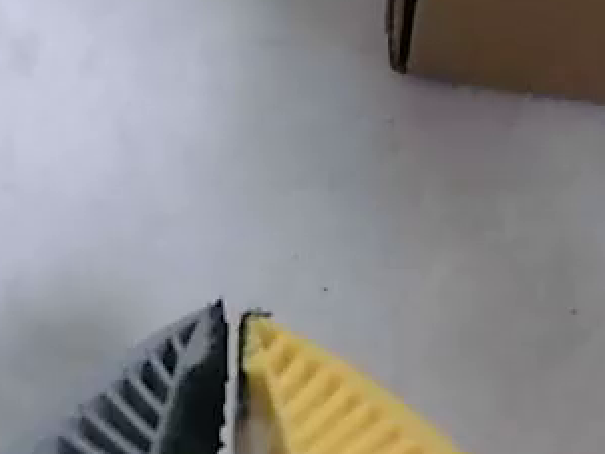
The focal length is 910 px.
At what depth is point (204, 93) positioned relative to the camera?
0.630 ft

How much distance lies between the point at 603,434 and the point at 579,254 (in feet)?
0.112

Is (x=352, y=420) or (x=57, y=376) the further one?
(x=57, y=376)

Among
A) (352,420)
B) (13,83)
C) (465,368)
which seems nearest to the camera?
(352,420)

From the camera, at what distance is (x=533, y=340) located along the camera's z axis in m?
0.167

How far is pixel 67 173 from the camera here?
7.25 inches

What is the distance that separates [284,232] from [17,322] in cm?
5.3

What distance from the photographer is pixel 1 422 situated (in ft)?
0.532

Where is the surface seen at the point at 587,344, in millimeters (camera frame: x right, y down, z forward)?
(52, 21, 166)

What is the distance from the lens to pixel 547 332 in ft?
0.550

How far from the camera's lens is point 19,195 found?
18.2 cm

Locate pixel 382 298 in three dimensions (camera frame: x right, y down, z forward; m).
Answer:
(0.015, 0.013, 0.171)

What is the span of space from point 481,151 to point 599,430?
5.8 centimetres

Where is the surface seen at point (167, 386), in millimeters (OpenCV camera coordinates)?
(-16, 20, 111)

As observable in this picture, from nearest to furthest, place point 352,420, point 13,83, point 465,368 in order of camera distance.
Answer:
1. point 352,420
2. point 465,368
3. point 13,83

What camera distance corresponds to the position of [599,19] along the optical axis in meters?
0.161

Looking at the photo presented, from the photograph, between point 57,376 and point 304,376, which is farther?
point 57,376

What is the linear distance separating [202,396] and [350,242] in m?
0.066

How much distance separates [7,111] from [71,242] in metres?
0.035

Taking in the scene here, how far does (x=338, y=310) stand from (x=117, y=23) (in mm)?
84

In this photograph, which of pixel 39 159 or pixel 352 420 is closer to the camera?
pixel 352 420

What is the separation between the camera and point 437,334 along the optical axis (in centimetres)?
16.8

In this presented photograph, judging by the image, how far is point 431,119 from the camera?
188 mm
